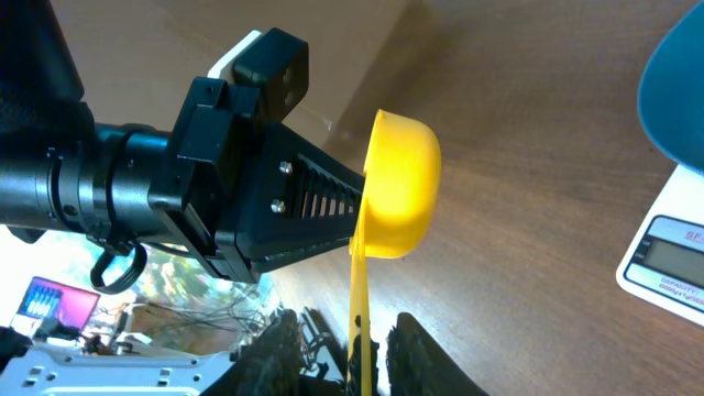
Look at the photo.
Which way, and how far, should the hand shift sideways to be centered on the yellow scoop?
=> right 0.022 m
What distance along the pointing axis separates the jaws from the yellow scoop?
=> approx. 0.065 m
